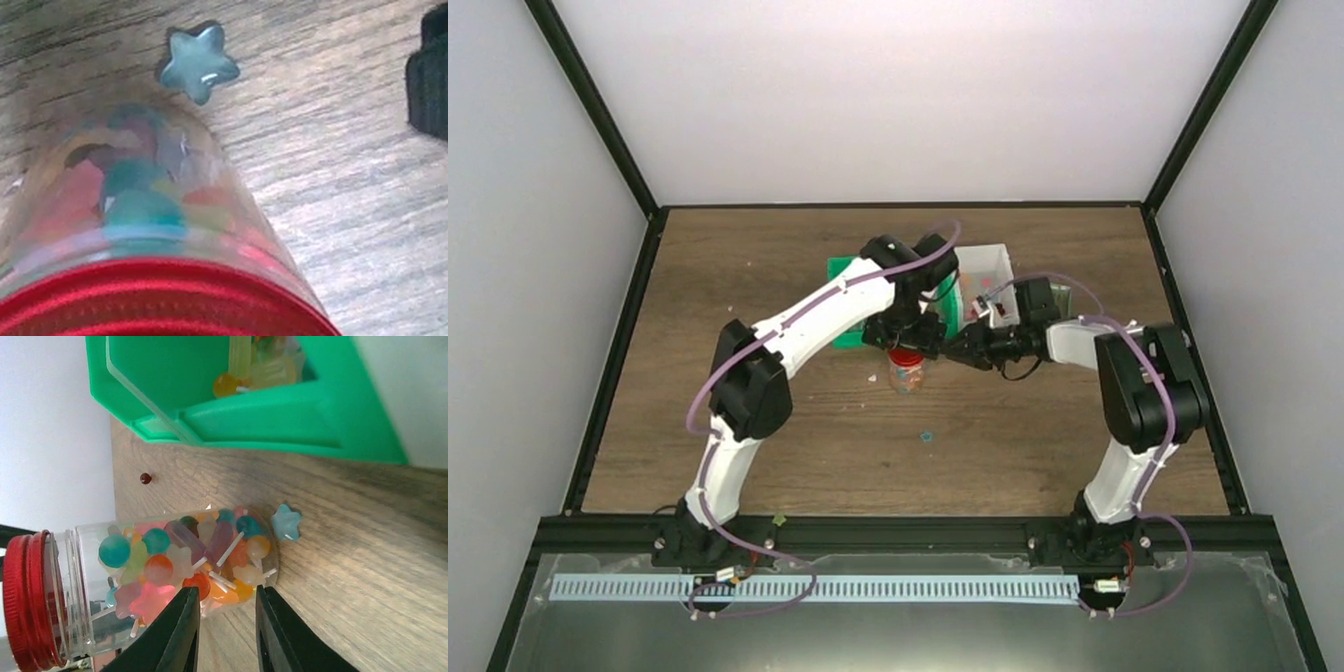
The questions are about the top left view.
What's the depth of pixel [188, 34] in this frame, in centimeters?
Somewhere near 18.8 centimeters.
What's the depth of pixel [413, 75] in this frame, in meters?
The camera is 0.125 meters from pixel [413, 75].
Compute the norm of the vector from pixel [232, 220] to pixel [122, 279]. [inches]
They're about 1.3 inches apart.
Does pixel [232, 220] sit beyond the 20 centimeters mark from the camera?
no
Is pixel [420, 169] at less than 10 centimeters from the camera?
no
